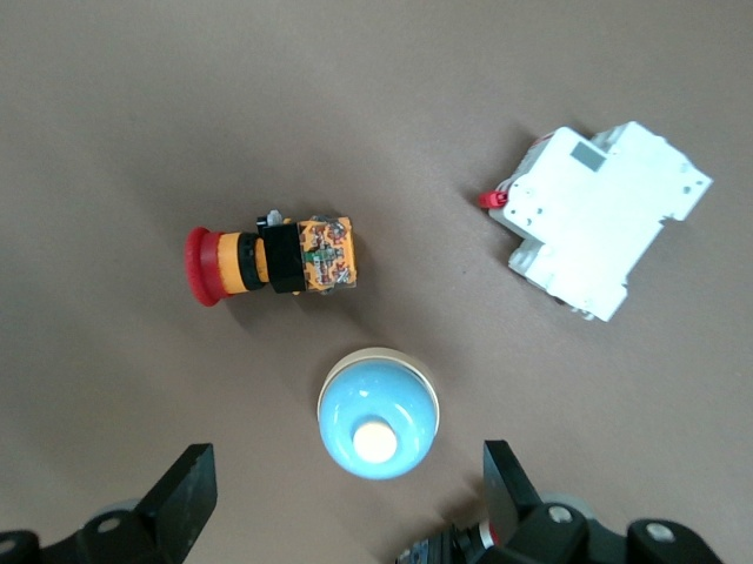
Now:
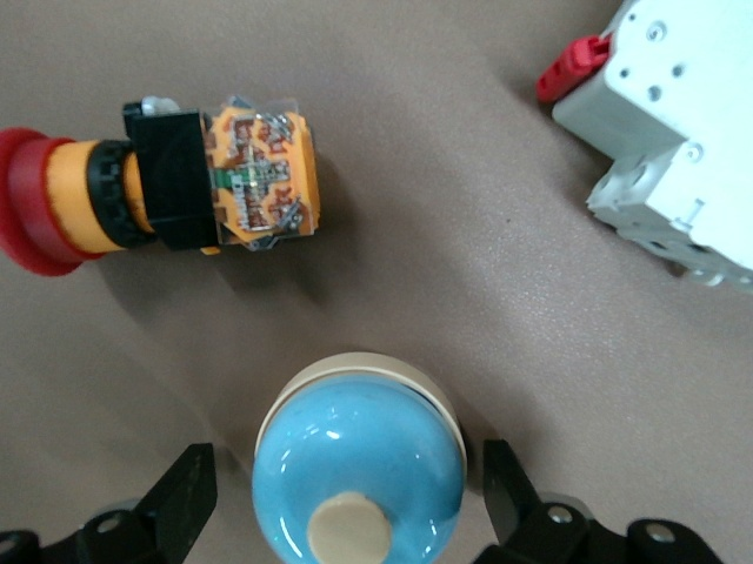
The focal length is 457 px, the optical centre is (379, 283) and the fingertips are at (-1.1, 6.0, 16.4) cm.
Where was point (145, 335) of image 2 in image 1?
[250, 337]
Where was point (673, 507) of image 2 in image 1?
[561, 437]
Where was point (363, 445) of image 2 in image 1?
[381, 398]
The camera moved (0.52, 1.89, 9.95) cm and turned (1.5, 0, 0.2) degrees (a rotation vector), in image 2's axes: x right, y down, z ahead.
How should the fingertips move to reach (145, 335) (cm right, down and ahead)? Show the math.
Match in image 1: (250, 337)
Lens distortion: small
With the camera's turn undone = (250, 337) rotated by (-1.5, 0, -0.2) degrees = (250, 350)
Parallax in x = 250 - 145 = 105 px
Pixels from centre = 250 - 379 = -129 px
Depth = (focal length * move right - pixels from centre * move ahead) / parallax = (457 * 0.52 - (-129) * 9.95) / 105 = (237.64 - (-1283.55)) / 105 = 1521.19 / 105 = 14.5 cm
Right of the camera = (x - centre x) * depth / focal length = (145 - 379) * 14.5 / 457 = -7.4 cm
Down from the camera = (y - centre y) * depth / focal length = (335 - 283) * 14.5 / 457 = 1.6 cm
From the fingertips = (right, down, depth) - fingertips = (-7.4, 1.6, 14.5) - (-1.1, 6.0, 16.4) = (-6.3, -4.4, -1.9) cm
Would closing now pinch that exact spot? no
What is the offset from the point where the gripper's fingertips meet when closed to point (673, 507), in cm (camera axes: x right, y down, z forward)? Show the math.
Match in image 1: (561, 437)
Lens distortion: small
With the camera's turn undone = (561, 437) rotated by (-1.5, 0, -0.2) degrees = (563, 450)
Parallax in x = 563 - 673 = -110 px
Pixels from centre = 563 - 379 = 184 px
Depth = (focal length * move right - pixels from centre * move ahead) / parallax = (457 * 0.52 - 184 * 9.95) / (-110) = (237.64 - 1830.8) / (-110) = -1593.16 / (-110) = 14.5 cm
Right of the camera ~ 9.5 cm
Down from the camera ~ 7.2 cm
From the fingertips = (right, down, depth) - fingertips = (9.5, 7.2, 14.5) - (-1.1, 6.0, 16.4) = (10.6, 1.2, -1.9) cm
Would closing now pinch that exact spot? no
